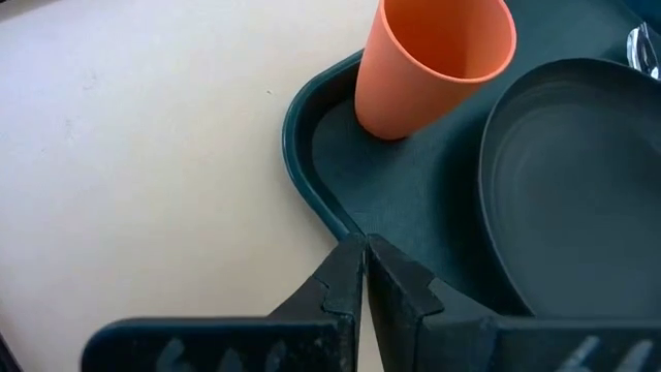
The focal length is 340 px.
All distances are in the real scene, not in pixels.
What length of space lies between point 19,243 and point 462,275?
0.297 metres

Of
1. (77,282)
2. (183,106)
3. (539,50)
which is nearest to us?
(77,282)

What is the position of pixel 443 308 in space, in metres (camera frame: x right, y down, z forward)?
(0.020, 0.021, 0.060)

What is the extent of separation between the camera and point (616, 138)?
0.979 ft

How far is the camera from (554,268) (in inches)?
10.07

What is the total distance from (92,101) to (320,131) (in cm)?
17.0

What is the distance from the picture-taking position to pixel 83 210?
0.222 metres

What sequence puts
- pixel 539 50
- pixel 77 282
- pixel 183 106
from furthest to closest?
1. pixel 539 50
2. pixel 183 106
3. pixel 77 282

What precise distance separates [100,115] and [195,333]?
26.9cm

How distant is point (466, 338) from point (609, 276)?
0.304 metres

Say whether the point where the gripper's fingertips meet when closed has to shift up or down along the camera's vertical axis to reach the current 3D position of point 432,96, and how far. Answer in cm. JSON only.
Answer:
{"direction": "up", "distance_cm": 7.3}

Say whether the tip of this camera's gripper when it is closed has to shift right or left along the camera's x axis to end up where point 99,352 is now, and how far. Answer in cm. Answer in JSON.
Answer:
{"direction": "left", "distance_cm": 3.5}

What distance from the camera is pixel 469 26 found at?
211mm

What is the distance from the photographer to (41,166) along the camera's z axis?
22.4 centimetres

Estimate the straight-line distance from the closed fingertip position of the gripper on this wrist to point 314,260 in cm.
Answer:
14.3

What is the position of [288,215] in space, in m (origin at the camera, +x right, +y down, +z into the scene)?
(-0.034, 0.020, 0.252)

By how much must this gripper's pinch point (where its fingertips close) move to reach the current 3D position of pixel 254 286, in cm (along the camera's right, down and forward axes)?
(-6.5, 4.8, 12.2)

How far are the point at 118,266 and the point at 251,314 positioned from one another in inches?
3.64

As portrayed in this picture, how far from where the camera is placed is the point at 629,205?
0.288 meters

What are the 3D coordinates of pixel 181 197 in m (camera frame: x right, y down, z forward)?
(-0.109, 0.006, 0.238)

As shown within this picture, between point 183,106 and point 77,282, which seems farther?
point 183,106

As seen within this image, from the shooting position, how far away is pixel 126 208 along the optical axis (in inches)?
8.98

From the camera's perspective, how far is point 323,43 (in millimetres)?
306

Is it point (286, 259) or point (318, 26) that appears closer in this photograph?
point (286, 259)

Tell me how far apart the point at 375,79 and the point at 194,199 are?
151mm

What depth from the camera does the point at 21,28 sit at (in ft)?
0.818

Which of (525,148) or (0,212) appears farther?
(525,148)
